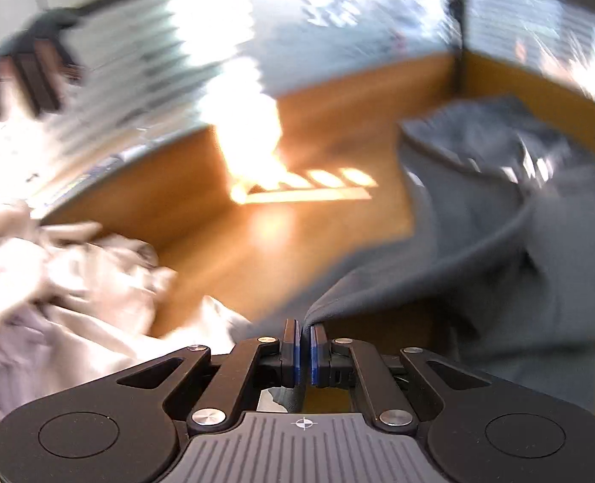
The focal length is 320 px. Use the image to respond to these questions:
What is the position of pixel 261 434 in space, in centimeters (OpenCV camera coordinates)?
(-0.7, 3.6, 5.2)

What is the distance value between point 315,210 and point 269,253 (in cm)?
9.5

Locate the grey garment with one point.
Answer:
(499,276)

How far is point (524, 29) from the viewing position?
1.540 ft

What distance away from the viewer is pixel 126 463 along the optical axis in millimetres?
39

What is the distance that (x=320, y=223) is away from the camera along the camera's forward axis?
1.407ft

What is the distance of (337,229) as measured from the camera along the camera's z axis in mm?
419

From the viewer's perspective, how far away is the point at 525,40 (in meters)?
0.483

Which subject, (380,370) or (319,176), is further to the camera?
(319,176)

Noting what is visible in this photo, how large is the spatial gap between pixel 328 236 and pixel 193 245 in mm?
181

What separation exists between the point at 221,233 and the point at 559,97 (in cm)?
75.3

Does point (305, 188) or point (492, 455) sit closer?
point (492, 455)

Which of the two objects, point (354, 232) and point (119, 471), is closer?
point (119, 471)

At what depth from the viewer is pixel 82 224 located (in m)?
0.314

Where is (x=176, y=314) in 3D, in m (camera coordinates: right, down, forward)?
(-0.143, 0.085, 0.352)

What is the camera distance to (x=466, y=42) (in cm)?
59.8

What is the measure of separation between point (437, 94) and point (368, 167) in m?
0.302

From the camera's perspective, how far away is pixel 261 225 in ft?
1.430
